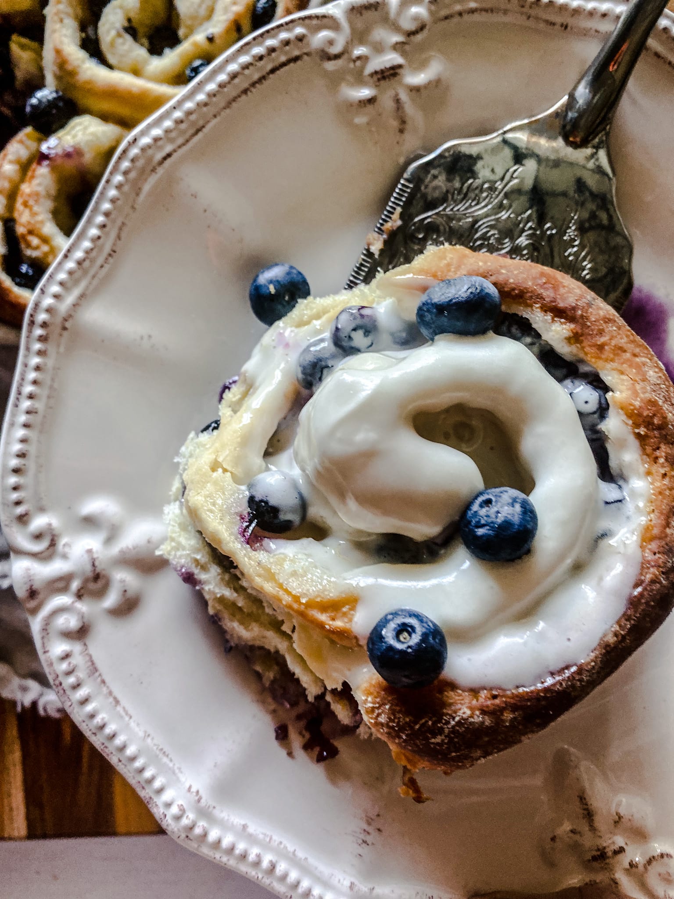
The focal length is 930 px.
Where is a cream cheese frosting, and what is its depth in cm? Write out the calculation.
Position in the image: (433, 491)
Opposite edges: (257, 350), (613, 620)
Apparent span = √((613 - 257)² + (620 - 350)²) = 447 px
Actual span ≈ 7.6 cm
Depth = focal length × actual span / apparent span = 930 × 7.6 / 447 = 15.8 cm
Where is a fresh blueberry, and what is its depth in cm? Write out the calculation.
Position in the image: (458, 307)
Opposite edges: (417, 317), (500, 297)
Apparent span = √((500 - 417)² + (317 - 297)²) = 85 px
Actual span ≈ 1.5 cm
Depth = focal length × actual span / apparent span = 930 × 1.5 / 85 = 16.4 cm
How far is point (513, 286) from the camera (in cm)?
17.5
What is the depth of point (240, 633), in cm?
19.3
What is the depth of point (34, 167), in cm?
21.7
